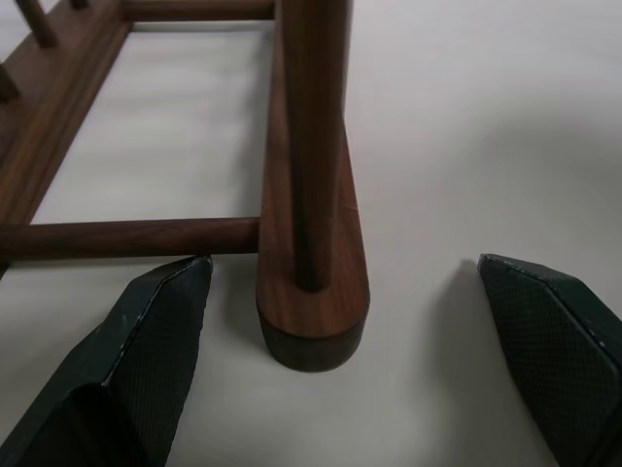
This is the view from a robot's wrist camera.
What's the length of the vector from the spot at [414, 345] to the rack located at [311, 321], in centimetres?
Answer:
3.2 cm.
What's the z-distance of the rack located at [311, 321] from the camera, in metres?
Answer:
0.079 m.
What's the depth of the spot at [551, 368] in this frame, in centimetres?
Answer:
7.0 cm.
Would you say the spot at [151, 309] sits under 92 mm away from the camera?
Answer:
Yes.
